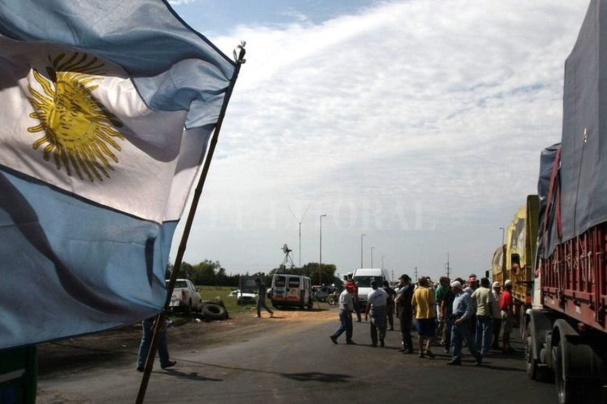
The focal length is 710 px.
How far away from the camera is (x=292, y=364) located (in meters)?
14.3

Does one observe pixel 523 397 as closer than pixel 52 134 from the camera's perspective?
No

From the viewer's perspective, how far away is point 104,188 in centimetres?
428

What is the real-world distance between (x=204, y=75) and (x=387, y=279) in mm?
37964

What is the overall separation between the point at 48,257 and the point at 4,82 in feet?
3.11

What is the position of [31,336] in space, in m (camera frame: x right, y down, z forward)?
(-1.32, 0.65, 3.50)

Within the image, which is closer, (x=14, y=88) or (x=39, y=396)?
(x=14, y=88)

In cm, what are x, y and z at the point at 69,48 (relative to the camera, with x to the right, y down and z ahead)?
(-131, -86, 403)

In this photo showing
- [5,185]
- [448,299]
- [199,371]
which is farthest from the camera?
[448,299]

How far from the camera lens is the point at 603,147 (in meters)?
6.30

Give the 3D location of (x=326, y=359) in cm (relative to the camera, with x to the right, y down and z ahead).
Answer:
(51, 340, 1536)

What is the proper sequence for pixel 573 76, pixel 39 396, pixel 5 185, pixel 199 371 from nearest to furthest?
1. pixel 5 185
2. pixel 573 76
3. pixel 39 396
4. pixel 199 371

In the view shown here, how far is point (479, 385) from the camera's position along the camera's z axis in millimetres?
11749

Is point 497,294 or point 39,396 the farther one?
point 497,294

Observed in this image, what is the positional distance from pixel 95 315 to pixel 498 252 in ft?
85.9

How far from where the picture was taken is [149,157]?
184 inches

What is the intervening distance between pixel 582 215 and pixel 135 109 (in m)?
4.87

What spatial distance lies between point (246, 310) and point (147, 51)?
38845mm

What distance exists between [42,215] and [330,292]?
215 ft

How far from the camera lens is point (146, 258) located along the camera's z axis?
4.43 meters

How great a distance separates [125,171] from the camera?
4.46 meters

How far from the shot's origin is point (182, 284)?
109 feet

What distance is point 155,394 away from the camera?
10.5 meters
